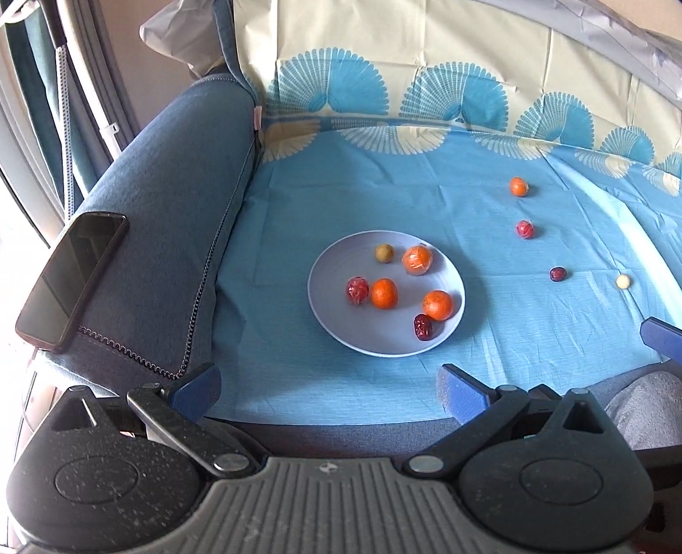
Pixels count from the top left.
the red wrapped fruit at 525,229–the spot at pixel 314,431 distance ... 44 centimetres
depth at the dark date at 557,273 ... 43 centimetres
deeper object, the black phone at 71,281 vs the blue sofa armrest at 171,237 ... the blue sofa armrest
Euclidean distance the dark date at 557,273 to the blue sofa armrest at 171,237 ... 53 centimetres
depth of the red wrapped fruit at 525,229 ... 48 centimetres
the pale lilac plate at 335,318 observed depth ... 39 centimetres
